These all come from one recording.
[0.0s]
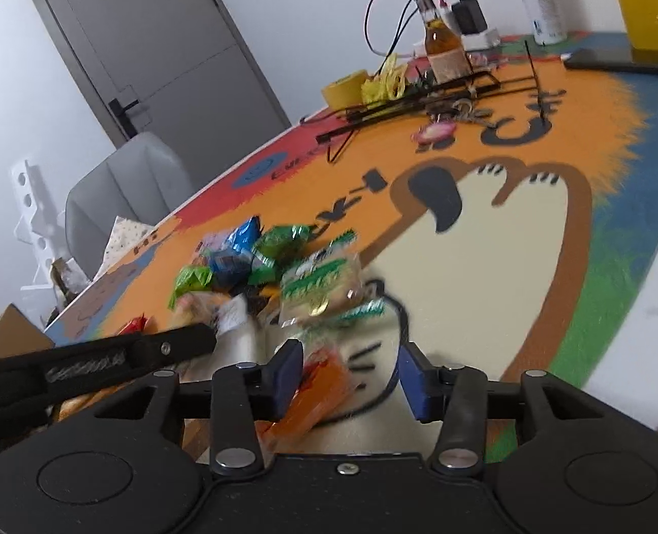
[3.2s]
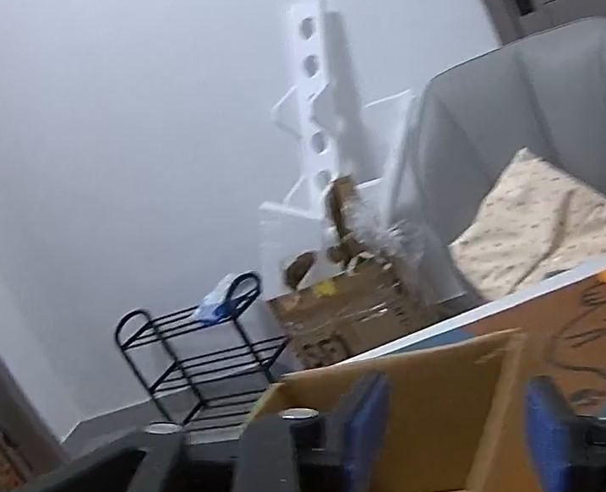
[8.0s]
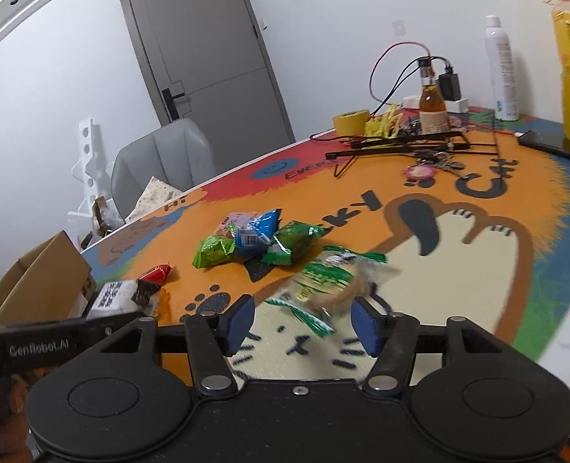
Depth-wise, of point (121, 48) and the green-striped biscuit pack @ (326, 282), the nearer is the green-striped biscuit pack @ (326, 282).
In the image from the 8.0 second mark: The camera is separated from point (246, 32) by 165.4 centimetres.
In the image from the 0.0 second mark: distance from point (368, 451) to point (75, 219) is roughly 119.0 centimetres
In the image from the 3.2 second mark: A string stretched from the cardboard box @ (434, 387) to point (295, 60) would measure 170.3 centimetres.
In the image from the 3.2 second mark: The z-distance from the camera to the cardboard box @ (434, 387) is 31.6 centimetres.
